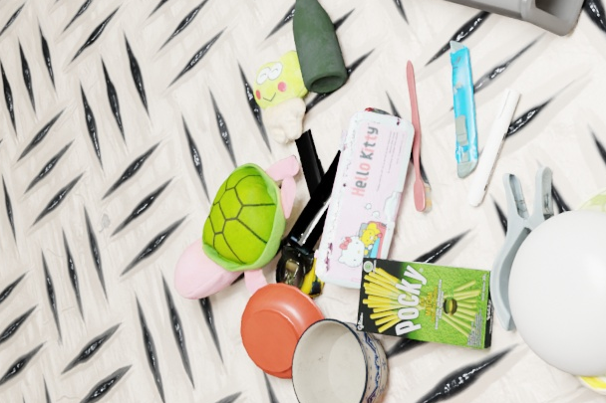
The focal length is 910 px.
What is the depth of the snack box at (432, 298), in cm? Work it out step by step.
Edge pixels: (359, 295), (491, 311)
Physical span parallel to the image plane: about 14.3 cm
Apparent span = sqrt((491 - 359)^2 + (311 - 295)^2) = 133 px
Depth = focal length * physical span / apparent span = 910 * 14.3 / 133 = 97.8 cm
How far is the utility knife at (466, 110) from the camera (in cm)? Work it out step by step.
Edge pixels: (460, 43), (468, 176)
Physical span parallel to the image plane: about 14.8 cm
Apparent span = sqrt((468 - 460)^2 + (176 - 43)^2) = 133 px
Depth = focal length * physical span / apparent span = 910 * 14.8 / 133 = 101.3 cm
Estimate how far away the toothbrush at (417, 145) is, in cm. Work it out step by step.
Edge pixels: (406, 62), (425, 211)
Physical span parallel to the image plane: about 17.3 cm
Apparent span = sqrt((425 - 406)^2 + (211 - 62)^2) = 150 px
Depth = focal length * physical span / apparent span = 910 * 17.3 / 150 = 105.0 cm
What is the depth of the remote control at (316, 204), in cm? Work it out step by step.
Edge pixels: (339, 150), (288, 244)
Physical span parallel to the image plane: about 12.9 cm
Apparent span = sqrt((339 - 288)^2 + (244 - 150)^2) = 107 px
Depth = focal length * physical span / apparent span = 910 * 12.9 / 107 = 109.7 cm
